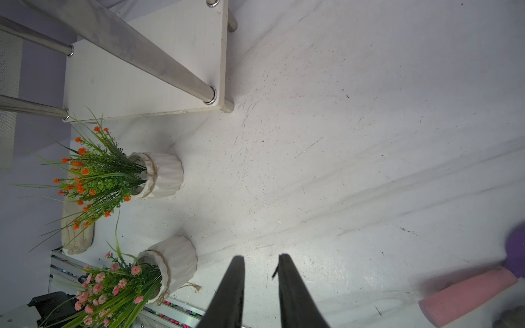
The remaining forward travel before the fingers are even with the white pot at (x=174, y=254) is seven inches.
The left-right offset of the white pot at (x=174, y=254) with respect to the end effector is six inches left.
